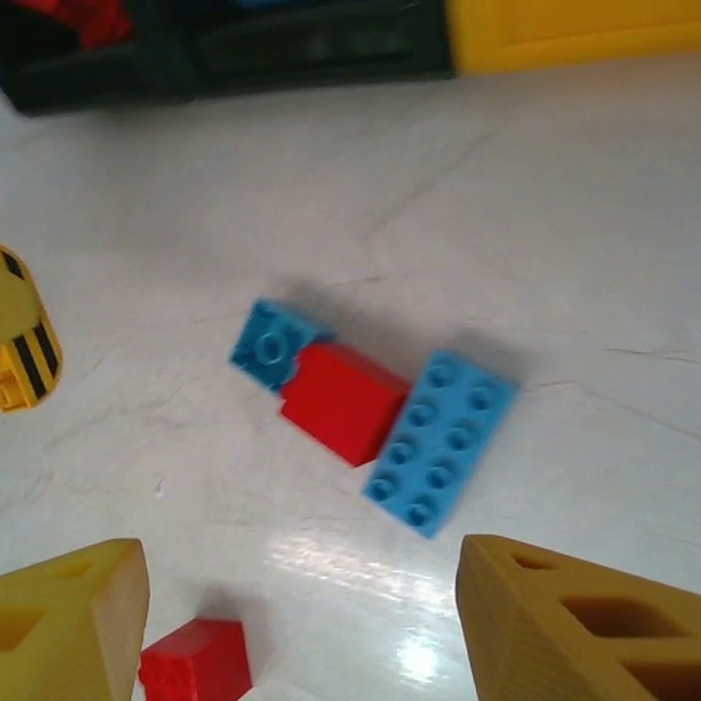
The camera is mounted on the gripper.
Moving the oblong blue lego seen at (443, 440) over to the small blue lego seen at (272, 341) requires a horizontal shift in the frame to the left.
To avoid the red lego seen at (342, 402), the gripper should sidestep left.
